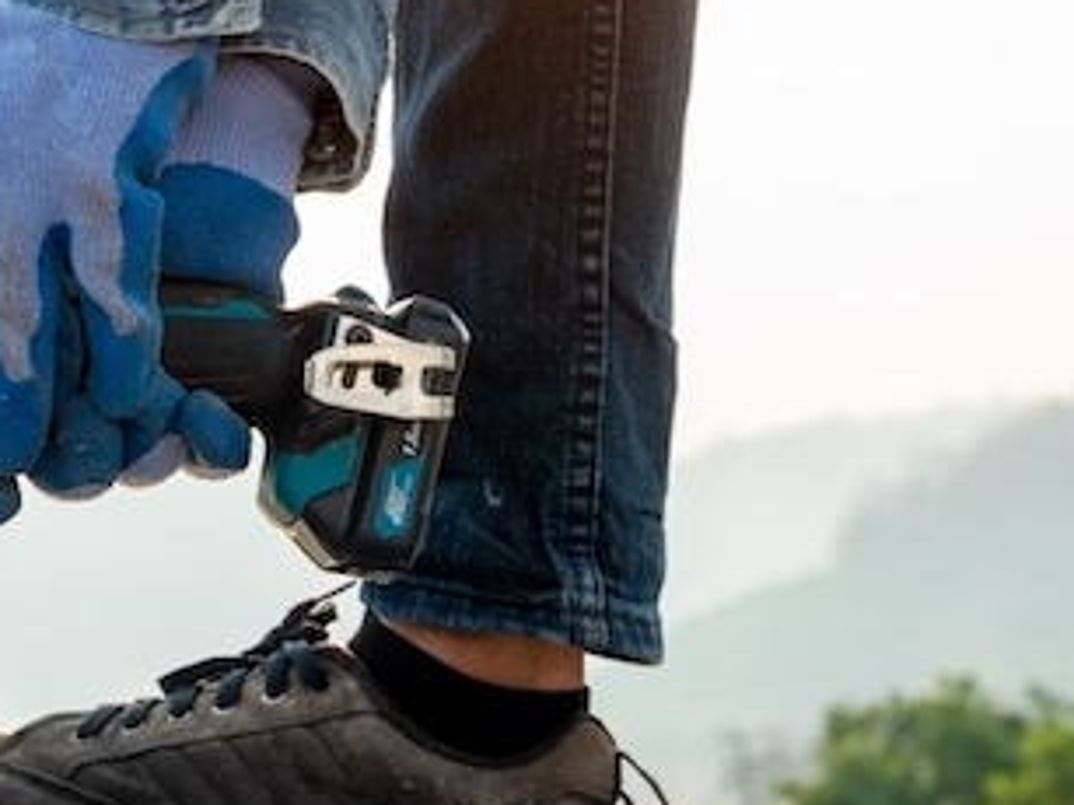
[INFO] distance the cordless drill at (x=211, y=337) to the black sneaker at (x=260, y=796): 17cm
[INFO] the black sneaker at (x=260, y=796) camera range: 148cm
[INFO] larger camera distance the spot at pixel (x=634, y=187) or the blue work glove at (x=1, y=236): the spot at pixel (x=634, y=187)
[INFO] d(the blue work glove at (x=1, y=236), the black sock at (x=463, y=701)): 30cm
